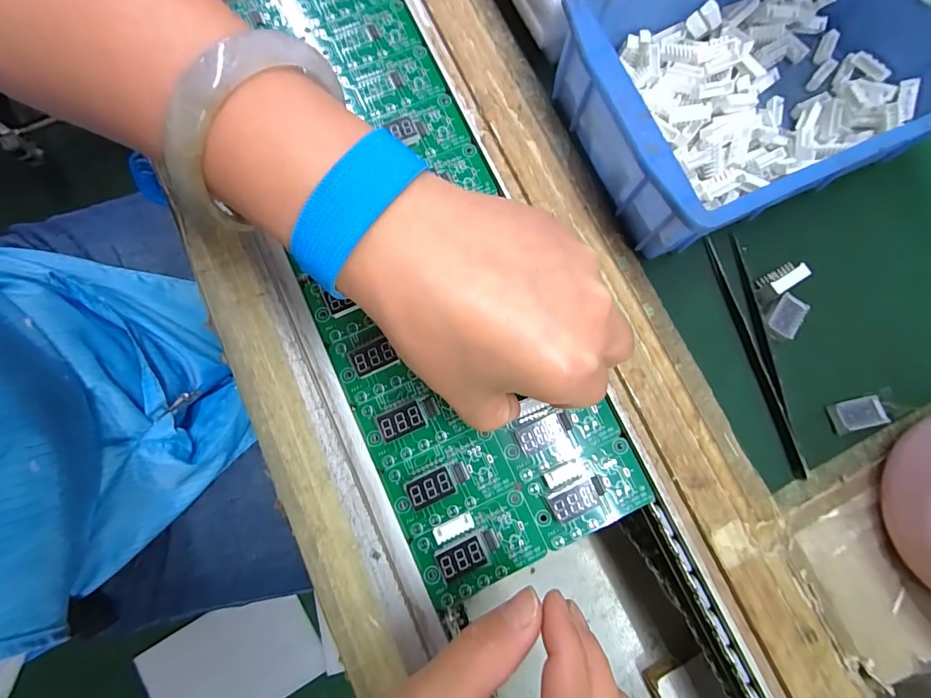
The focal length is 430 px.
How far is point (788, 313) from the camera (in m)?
0.23
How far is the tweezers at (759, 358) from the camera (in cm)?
23.1
